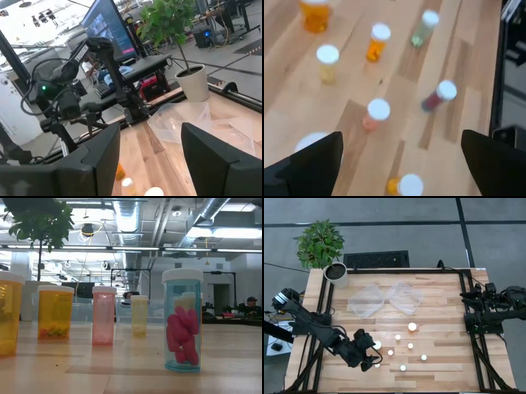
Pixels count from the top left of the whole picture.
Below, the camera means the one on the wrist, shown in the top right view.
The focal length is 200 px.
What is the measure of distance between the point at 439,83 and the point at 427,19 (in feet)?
0.349

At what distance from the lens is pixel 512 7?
0.478m

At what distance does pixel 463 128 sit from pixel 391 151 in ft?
0.430

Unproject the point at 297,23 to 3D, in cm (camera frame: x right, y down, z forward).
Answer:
(-15.5, -11.8, 31.0)

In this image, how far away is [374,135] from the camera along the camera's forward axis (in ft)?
0.923

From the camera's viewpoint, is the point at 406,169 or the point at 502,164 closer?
the point at 502,164

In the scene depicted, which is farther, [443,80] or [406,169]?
[443,80]

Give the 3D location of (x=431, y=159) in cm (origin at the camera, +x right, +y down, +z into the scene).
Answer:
(5.3, 9.1, 29.5)

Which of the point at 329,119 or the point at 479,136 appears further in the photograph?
the point at 329,119

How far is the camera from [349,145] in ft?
0.870

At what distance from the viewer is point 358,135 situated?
0.899 ft

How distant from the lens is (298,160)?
68 mm

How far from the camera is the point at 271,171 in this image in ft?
0.199

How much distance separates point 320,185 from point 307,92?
0.223 m

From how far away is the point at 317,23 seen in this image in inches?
11.70

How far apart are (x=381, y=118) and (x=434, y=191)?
139 millimetres

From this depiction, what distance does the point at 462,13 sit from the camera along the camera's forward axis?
444 mm
